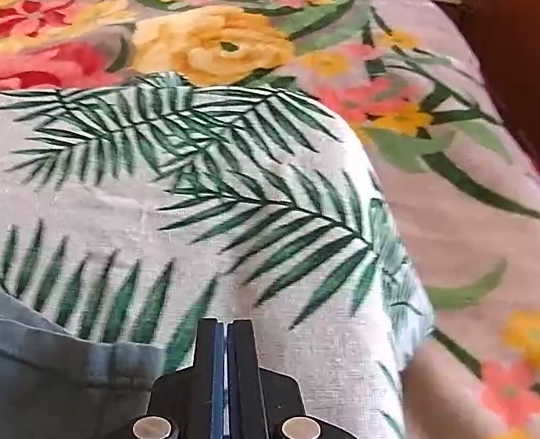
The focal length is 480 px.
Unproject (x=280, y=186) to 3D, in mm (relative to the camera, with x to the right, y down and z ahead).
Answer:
(4, -13, 204)

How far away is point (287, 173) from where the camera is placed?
0.209 metres

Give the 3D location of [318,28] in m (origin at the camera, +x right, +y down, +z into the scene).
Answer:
(0.096, -0.355, 0.887)

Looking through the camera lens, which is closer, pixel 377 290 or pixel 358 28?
pixel 377 290

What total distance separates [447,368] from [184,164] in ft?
1.178

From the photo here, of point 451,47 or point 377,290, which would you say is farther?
point 451,47

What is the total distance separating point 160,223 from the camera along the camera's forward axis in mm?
188

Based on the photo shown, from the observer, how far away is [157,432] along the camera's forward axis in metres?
0.076

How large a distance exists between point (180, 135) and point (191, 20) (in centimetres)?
74.3

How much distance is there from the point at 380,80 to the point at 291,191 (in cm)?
63.0

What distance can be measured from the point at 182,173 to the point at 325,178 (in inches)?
2.36

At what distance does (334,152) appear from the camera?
223mm

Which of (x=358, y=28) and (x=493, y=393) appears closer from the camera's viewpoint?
(x=493, y=393)

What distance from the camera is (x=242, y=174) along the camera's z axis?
20.8cm

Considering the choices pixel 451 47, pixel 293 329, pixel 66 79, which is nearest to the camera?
pixel 293 329

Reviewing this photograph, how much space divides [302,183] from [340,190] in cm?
1.6

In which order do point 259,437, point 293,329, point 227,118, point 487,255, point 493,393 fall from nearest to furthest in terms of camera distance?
point 259,437, point 293,329, point 227,118, point 493,393, point 487,255

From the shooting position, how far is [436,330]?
481 mm

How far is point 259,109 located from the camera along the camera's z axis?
0.241 meters

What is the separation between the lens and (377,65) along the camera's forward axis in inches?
31.57

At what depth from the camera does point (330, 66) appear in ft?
2.604

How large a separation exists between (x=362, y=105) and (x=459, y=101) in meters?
0.165

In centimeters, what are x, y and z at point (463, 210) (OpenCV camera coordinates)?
(23.9, -1.1, 58.9)
